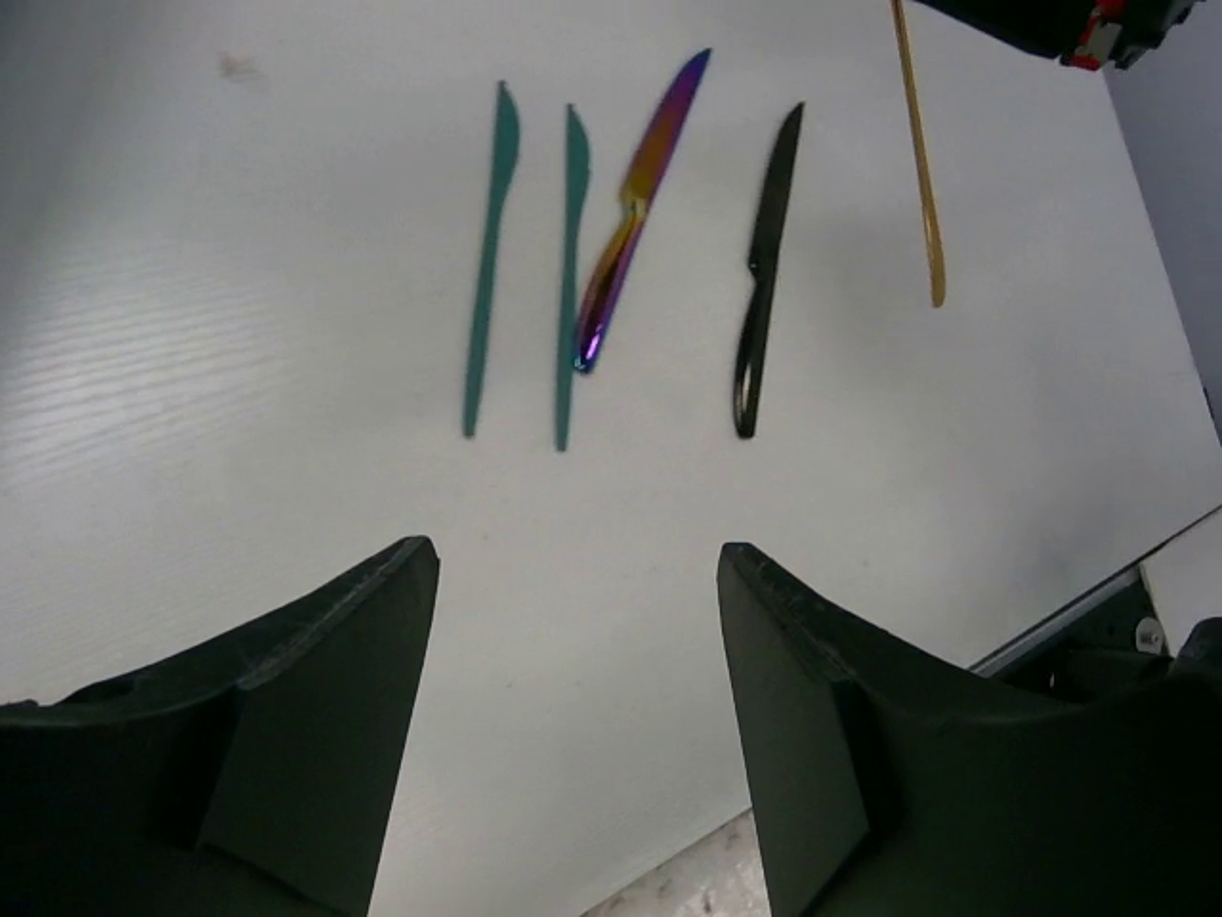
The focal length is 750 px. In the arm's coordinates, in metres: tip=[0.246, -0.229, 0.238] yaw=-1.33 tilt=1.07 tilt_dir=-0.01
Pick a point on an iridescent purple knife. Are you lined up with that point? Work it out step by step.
Iridescent purple knife: at (652, 161)
Where the gripper would land, going straight down: (406, 563)
Error right in the image ≈ 0.123 m
Error up in the image ≈ 0.222 m
Image right, in the arm's axes = (cos(yaw), sin(yaw)) = (cos(-1.33), sin(-1.33)) = (0.238, -0.971)
Image up, in the arm's axes = (-sin(yaw), cos(yaw)) = (0.971, 0.238)
Move = error right × image right + error up × image up = 0.123 × (0.238, -0.971) + 0.222 × (0.971, 0.238) = (0.245, -0.067) m
New position = tip + move = (0.246, -0.229) + (0.245, -0.067) = (0.491, -0.296) m
Distance to move = √(0.245² + (-0.067)²) = 0.254 m
Lined up (within 0.02 m)? 0.254 ≥ 0.02, so no
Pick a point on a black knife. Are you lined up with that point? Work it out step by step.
Black knife: at (774, 201)
Where the gripper would land, going straight down: (406, 563)
Error right in the image ≈ 0.203 m
Error up in the image ≈ 0.214 m
Image right, in the arm's axes = (cos(yaw), sin(yaw)) = (cos(-1.33), sin(-1.33)) = (0.238, -0.971)
Image up, in the arm's axes = (-sin(yaw), cos(yaw)) = (0.971, 0.238)
Move = error right × image right + error up × image up = 0.203 × (0.238, -0.971) + 0.214 × (0.971, 0.238) = (0.256, -0.146) m
New position = tip + move = (0.246, -0.229) + (0.256, -0.146) = (0.502, -0.375) m
Distance to move = √(0.256² + (-0.146)²) = 0.295 m
Lined up (within 0.02 m)? 0.295 ≥ 0.02, so no
